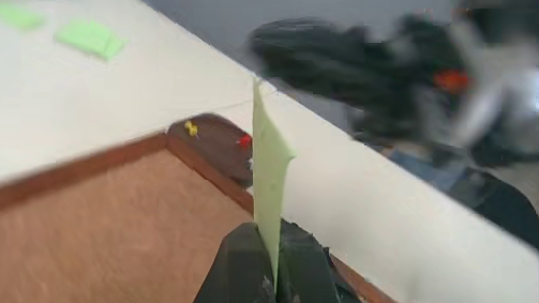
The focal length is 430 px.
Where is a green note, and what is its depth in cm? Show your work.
Pixel: (90, 36)
Opposite edges: (64, 26), (120, 49)
Size in the image = √((120 - 64)² + (49 - 26)²) = 61 px
Physical size ≈ 7.2 cm
Distance from the camera = focal length · physical size / size in the image = 430 · 7.2 / 61 = 50.8 cm
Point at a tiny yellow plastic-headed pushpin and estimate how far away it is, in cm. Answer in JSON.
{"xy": [192, 130], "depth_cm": 37.9}
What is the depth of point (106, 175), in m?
0.29
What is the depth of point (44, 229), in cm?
23.2
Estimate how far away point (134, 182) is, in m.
0.29
